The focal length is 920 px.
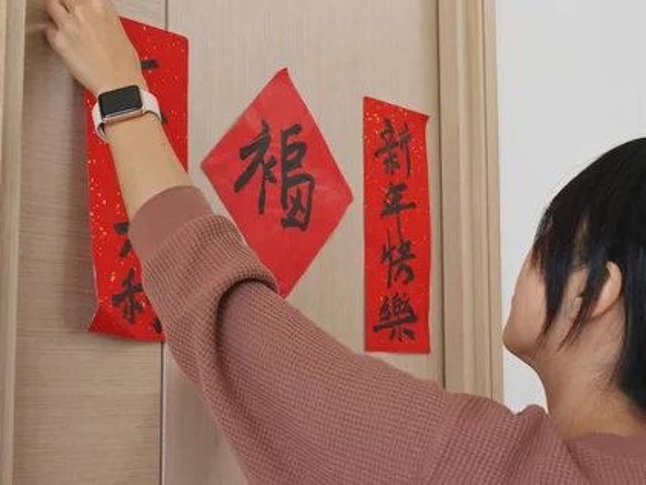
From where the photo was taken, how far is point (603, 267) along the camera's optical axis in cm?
84

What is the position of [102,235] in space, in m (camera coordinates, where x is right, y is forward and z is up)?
(-0.23, 0.98, 0.01)

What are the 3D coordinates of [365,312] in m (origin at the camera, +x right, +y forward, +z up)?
(0.06, 1.28, -0.10)

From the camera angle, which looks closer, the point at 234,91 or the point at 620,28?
the point at 234,91

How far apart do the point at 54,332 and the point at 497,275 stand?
740 mm

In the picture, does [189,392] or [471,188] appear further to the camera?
[471,188]

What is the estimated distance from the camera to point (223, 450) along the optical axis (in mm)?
1093

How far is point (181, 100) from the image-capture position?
1.07 metres

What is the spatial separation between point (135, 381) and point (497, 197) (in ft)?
2.28

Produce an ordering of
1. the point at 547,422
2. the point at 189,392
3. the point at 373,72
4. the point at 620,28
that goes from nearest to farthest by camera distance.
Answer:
the point at 547,422 < the point at 189,392 < the point at 373,72 < the point at 620,28

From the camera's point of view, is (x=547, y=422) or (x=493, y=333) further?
(x=493, y=333)

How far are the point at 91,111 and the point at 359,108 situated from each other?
1.45ft

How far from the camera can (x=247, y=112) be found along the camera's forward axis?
114 centimetres

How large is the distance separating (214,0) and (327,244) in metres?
0.35

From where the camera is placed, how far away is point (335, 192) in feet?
4.11

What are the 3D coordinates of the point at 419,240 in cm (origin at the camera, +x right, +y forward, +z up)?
(14, 138, 0)

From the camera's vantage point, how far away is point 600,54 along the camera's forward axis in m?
1.68

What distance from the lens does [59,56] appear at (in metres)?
0.97

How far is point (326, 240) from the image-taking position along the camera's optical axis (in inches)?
48.6

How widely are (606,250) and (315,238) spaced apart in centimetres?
46

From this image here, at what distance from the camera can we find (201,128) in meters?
1.09

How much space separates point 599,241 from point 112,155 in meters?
0.47

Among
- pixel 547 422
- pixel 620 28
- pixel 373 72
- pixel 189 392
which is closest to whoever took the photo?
pixel 547 422
